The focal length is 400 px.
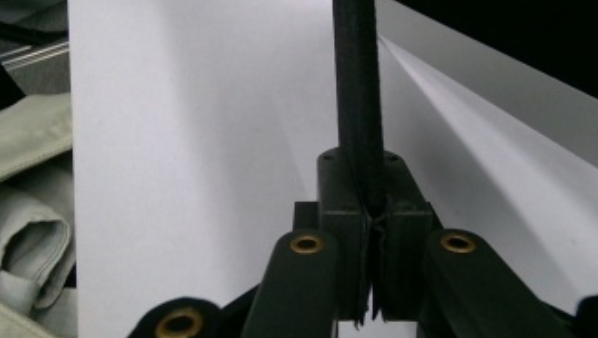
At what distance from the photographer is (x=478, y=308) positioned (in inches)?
2.15

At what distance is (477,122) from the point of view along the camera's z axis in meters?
0.17

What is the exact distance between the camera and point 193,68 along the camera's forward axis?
213 mm

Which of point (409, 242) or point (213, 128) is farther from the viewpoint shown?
point (213, 128)

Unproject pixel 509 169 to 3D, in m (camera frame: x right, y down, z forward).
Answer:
(0.088, 0.000, 0.159)

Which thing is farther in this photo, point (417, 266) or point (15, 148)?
point (15, 148)

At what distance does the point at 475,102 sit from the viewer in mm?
176

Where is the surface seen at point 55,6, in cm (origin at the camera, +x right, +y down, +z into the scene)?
(-79.9, -53.6, 131.9)

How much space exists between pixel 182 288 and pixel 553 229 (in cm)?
14.6

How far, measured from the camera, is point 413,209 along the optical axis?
0.07 metres

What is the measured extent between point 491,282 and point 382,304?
0.091ft

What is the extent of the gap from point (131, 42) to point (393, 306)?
21.5cm

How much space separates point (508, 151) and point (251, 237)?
0.374 ft

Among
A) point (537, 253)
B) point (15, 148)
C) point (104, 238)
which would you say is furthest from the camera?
point (15, 148)

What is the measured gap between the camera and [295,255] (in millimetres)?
68

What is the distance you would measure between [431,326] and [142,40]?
0.22 metres

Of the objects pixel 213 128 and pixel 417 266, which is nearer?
pixel 417 266

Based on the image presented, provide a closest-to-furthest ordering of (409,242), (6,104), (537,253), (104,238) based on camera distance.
1. (409,242)
2. (537,253)
3. (104,238)
4. (6,104)

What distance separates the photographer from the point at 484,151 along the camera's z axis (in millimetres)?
165

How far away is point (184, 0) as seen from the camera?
239 millimetres

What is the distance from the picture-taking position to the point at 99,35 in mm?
239

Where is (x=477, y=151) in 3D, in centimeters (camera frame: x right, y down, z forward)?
(7.7, -0.7, 16.5)

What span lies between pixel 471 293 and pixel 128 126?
0.616 ft
